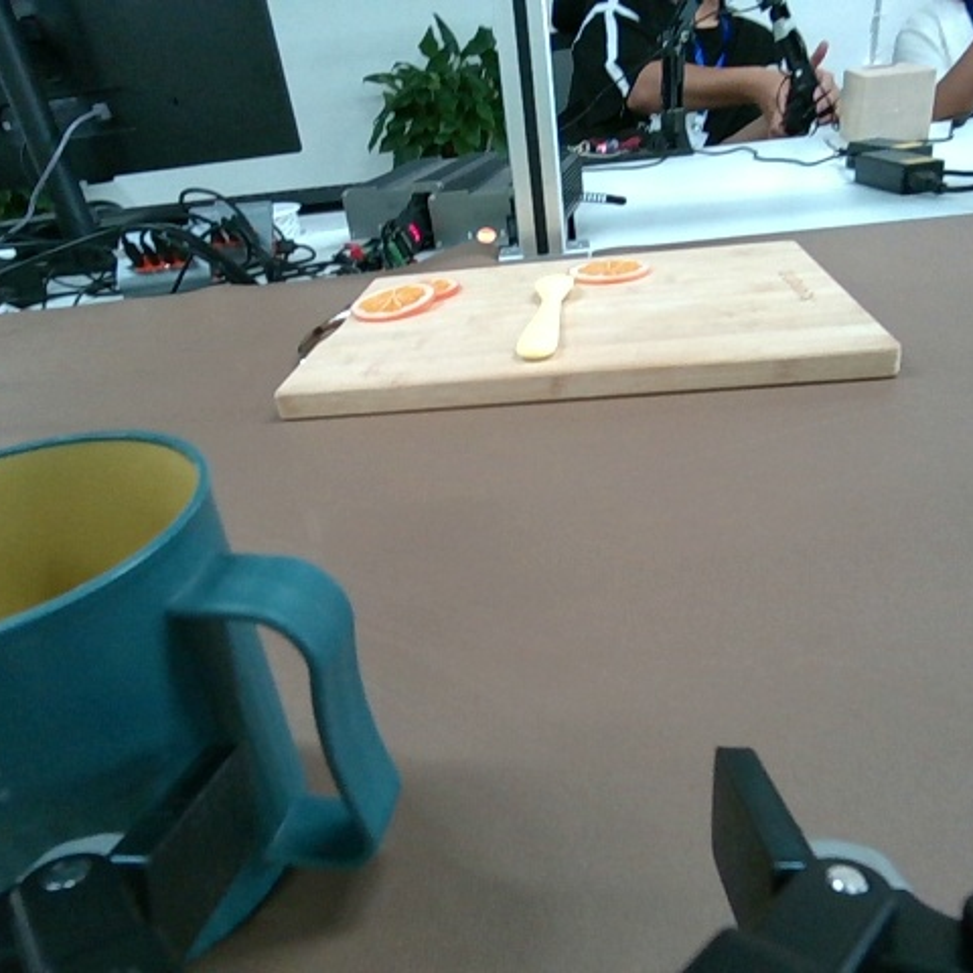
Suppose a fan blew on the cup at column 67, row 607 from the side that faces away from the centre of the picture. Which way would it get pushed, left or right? Right
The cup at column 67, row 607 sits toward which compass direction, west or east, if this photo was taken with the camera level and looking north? West
